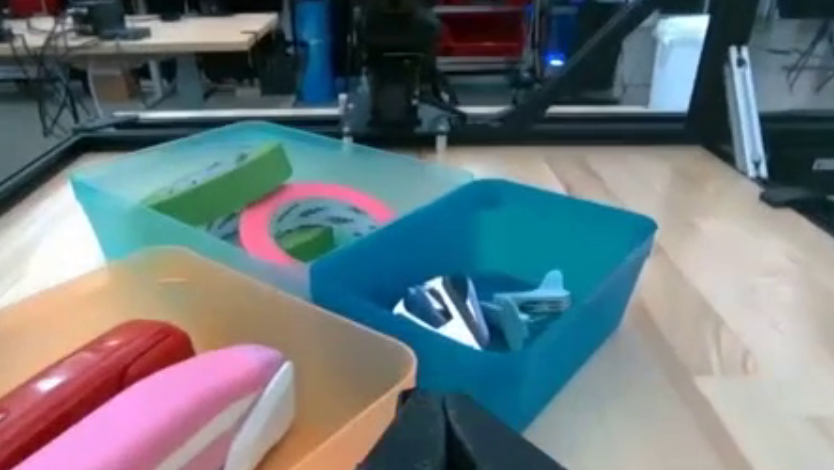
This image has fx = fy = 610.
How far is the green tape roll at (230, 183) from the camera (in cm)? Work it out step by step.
Actual size ≈ 9.3 cm
Edges: (167, 213), (287, 159)
Size in the image = √((287 - 167)² + (213 - 159)²) = 132 px
Depth = focal length × actual size / size in the image = 610 × 9.3 / 132 = 43.0 cm
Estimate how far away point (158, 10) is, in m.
3.292
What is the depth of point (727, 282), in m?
0.433
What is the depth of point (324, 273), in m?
0.321
